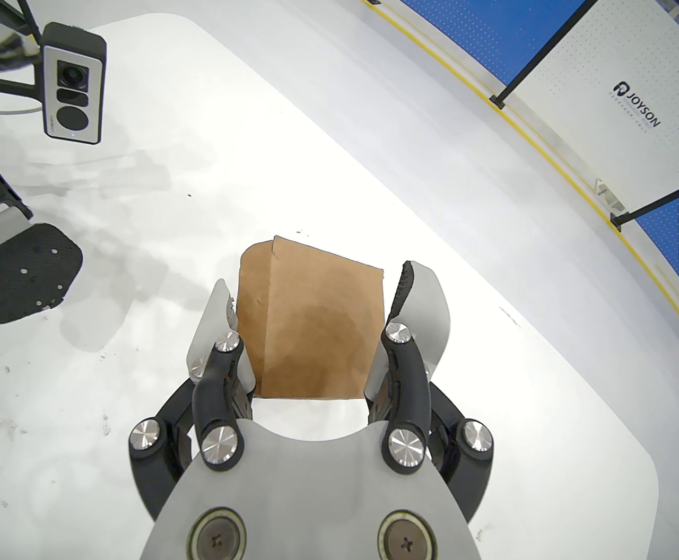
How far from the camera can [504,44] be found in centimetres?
164.0

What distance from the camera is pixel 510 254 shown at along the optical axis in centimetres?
130.7

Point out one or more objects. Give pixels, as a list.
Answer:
- white board (600,68)

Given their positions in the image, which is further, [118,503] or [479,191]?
[479,191]

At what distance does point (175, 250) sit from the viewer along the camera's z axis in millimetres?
226

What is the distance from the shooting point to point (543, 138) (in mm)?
1886

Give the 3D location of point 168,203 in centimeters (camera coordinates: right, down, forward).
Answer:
(-14.3, -6.7, 23.8)

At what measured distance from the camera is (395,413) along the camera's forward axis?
2.52 inches

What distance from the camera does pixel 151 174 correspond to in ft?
0.796

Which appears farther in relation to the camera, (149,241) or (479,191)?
(479,191)

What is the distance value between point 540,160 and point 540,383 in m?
2.287

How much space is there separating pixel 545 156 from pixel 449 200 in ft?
4.388

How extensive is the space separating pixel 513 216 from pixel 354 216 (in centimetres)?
161.2

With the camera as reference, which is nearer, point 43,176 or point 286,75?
point 43,176

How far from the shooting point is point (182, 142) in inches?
10.32

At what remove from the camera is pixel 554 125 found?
70.28 inches

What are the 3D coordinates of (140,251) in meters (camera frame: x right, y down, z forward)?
(-0.154, -0.021, 0.218)

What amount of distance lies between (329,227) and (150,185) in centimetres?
17.5
